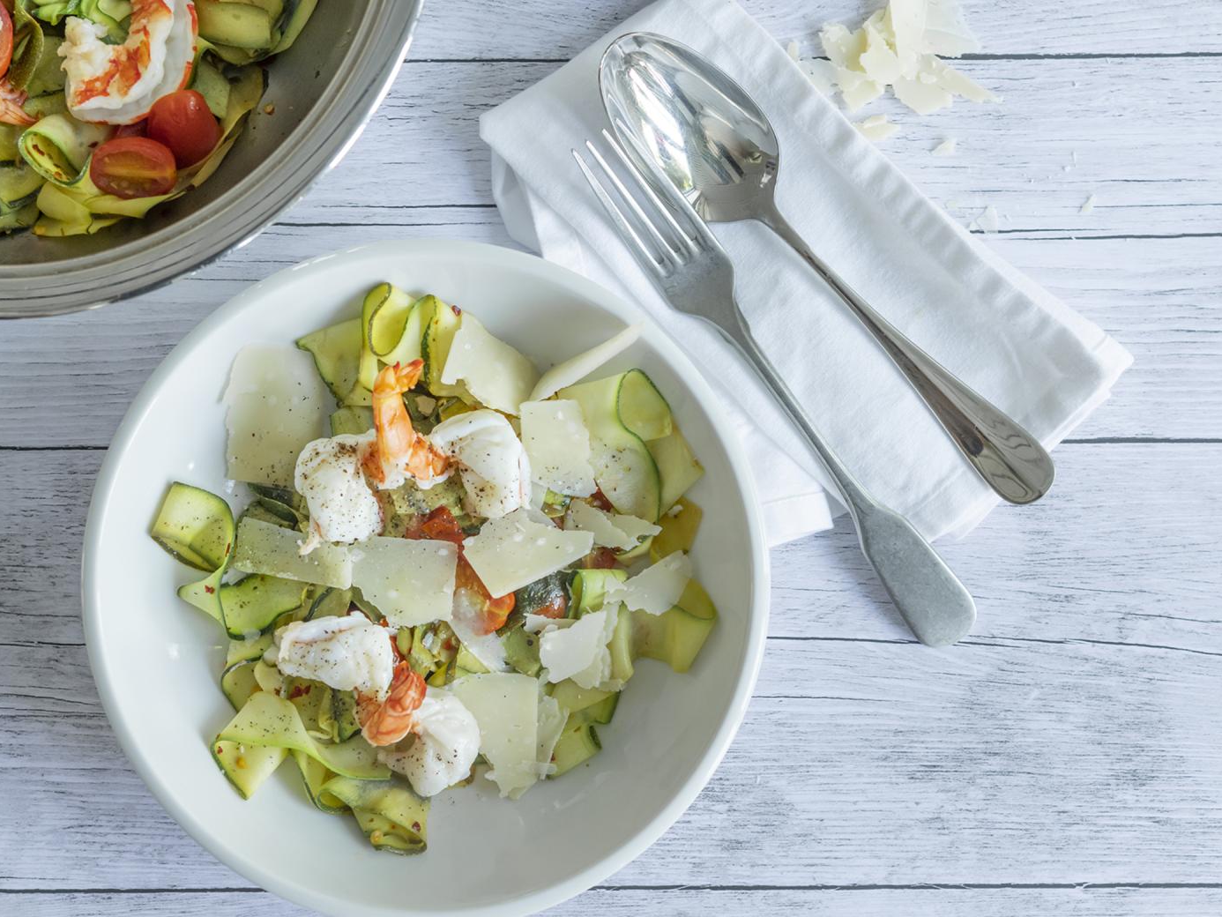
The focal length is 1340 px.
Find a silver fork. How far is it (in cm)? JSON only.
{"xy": [713, 303], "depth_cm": 43.7}
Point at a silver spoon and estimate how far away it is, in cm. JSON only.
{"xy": [745, 188], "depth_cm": 44.2}
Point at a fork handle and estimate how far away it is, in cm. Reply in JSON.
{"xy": [877, 526], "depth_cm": 43.7}
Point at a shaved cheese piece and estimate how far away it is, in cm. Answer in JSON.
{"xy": [272, 413], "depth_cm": 41.9}
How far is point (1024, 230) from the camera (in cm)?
45.9
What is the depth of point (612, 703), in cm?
43.0
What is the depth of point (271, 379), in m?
0.415
